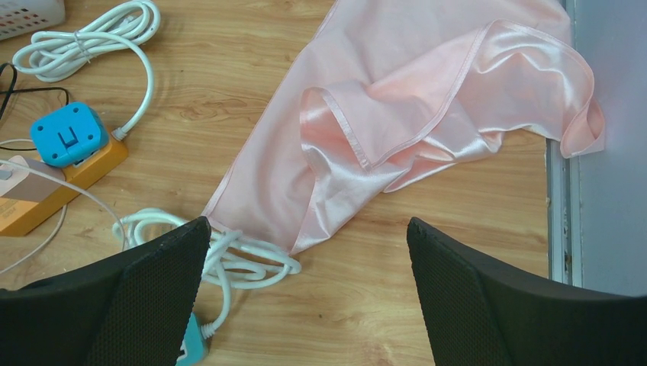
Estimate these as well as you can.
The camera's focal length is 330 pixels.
Hit the blue plug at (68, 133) from its right side, as seen in the image: would it move toward the picture's middle? no
Which way, right or left, would I slide the gripper in a photo edit to move it toward the blue plug? left
